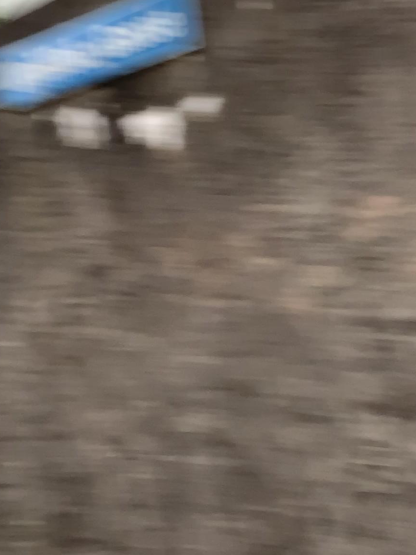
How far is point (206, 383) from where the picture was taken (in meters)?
2.38

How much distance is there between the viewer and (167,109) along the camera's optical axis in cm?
245

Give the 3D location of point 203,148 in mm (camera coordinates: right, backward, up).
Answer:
(-15, -2377, 395)

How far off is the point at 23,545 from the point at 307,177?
5.61 feet

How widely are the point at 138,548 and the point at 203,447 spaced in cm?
44

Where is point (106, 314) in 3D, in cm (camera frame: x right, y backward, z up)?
(-34, -260, -13)

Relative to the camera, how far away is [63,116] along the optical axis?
2.70 metres

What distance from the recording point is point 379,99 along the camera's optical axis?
81.4 inches

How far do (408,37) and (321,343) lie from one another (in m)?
0.84

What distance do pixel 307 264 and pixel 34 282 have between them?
1091mm

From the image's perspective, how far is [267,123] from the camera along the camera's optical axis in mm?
2251

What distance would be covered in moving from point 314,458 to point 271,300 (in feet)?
1.52

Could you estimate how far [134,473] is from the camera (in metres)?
2.53

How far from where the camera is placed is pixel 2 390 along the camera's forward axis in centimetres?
288

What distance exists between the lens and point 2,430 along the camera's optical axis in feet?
9.46

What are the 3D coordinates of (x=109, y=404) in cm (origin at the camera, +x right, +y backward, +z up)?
(-33, -259, -43)

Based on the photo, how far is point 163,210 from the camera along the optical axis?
97.0 inches
